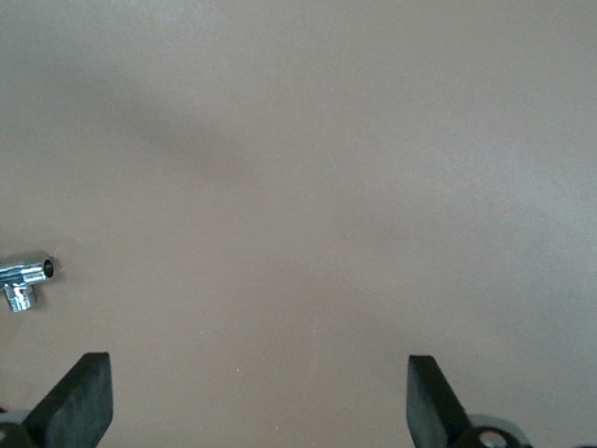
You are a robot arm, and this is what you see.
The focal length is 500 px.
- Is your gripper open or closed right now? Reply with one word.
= Open
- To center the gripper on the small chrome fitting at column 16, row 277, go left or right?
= left
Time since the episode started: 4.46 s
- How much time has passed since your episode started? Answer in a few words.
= 4.46 seconds
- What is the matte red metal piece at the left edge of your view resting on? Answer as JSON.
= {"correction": "The metal piece at the left edge is shiny silver, not matte red", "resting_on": "a plain greyish-beige surface"}
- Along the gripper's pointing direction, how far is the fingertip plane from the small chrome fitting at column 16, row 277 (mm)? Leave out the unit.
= 209
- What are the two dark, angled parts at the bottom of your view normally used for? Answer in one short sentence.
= They are gripper fingers, used for grasping and holding objects.
